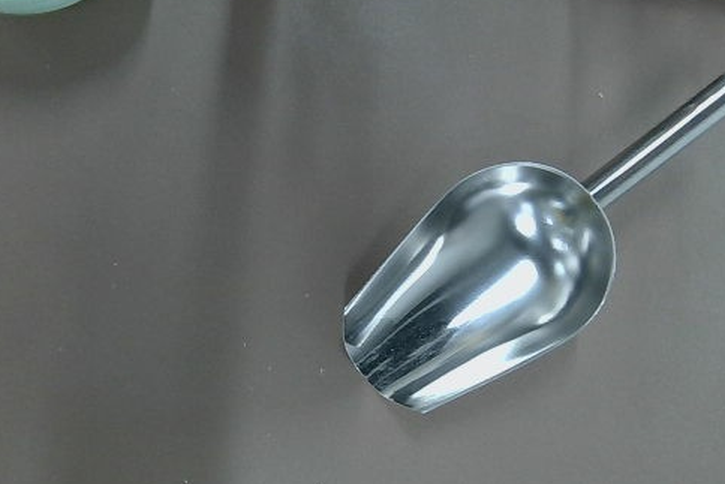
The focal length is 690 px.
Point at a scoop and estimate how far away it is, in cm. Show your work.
Pixel: (484, 291)
Opposite edges: (491, 166), (610, 285)
Size in the image = sqrt((610 - 491)^2 + (285 - 166)^2) = 168 px
Physical size: about 8.8 cm
Depth = focal length * physical size / size in the image = 690 * 8.8 / 168 = 36.1 cm
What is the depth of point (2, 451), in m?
0.369
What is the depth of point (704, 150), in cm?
39.7
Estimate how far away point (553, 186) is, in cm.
35.9
